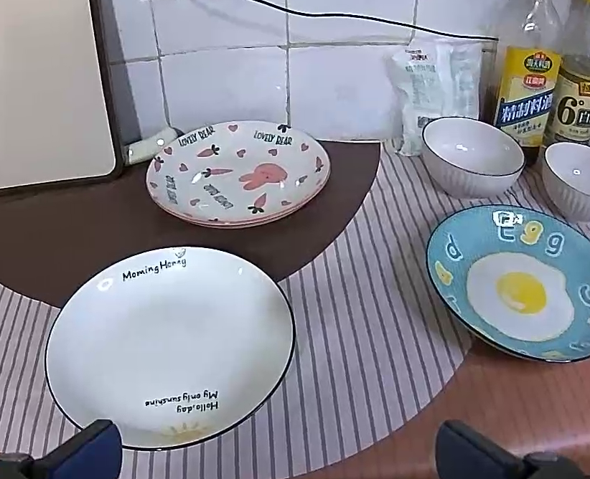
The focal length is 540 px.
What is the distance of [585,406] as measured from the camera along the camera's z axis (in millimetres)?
387

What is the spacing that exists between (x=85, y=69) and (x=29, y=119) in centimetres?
9.6

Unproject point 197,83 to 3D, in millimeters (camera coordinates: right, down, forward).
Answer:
(-116, -193, 631)

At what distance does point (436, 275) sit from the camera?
46.5 cm

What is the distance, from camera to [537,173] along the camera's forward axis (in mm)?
639

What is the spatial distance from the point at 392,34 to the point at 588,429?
47.5cm

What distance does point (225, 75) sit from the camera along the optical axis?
2.056ft

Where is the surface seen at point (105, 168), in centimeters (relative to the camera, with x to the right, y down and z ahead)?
(-22.5, -9.0, 61.4)

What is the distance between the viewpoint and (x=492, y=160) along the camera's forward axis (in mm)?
599

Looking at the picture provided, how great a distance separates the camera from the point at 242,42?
600mm

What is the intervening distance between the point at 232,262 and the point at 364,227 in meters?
0.153

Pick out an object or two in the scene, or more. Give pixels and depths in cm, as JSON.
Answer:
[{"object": "white packet", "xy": [432, 92], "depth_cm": 61.3}]

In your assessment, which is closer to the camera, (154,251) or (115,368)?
(115,368)

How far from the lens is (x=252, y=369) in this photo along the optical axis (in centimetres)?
40.0

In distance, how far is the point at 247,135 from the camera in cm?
65.1

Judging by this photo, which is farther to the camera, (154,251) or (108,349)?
(154,251)

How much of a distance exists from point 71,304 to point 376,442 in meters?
0.274

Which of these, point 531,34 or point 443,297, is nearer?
point 443,297
